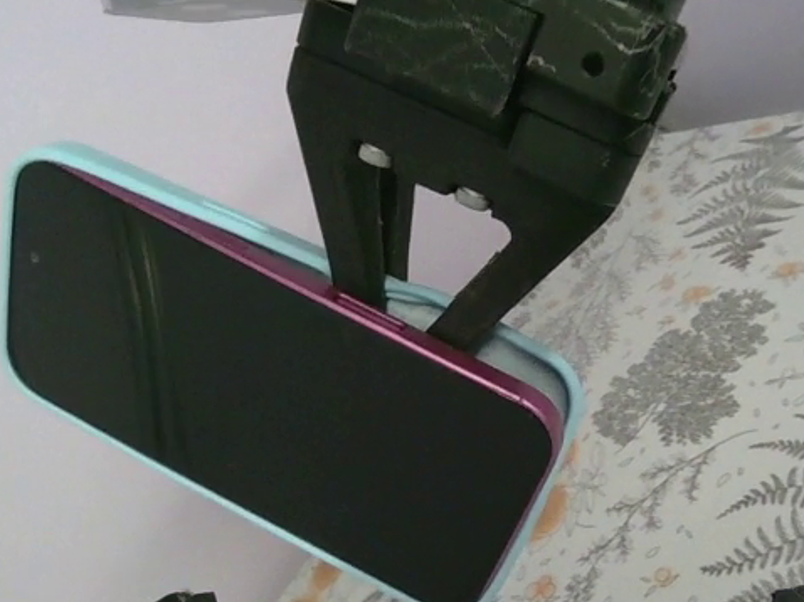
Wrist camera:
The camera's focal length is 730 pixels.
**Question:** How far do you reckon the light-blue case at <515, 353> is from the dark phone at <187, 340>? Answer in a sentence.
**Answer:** It comes to 3.1 inches.

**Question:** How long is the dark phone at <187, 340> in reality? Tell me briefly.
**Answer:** Estimated 5.6 inches.

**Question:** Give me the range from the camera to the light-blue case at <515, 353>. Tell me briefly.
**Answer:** About 6.6 inches.

